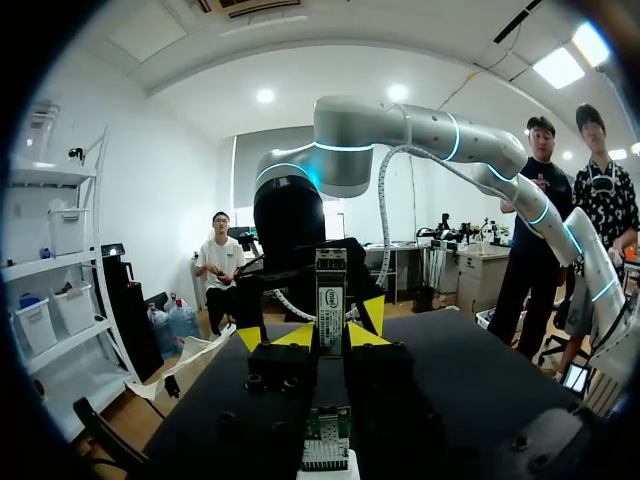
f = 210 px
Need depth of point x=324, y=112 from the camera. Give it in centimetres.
26.2
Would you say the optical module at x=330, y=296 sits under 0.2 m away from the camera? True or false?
true
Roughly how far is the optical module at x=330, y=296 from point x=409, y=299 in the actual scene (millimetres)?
2809
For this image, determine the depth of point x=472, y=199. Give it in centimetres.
263.8
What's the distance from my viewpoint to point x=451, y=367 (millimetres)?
317
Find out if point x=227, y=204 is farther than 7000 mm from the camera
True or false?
false
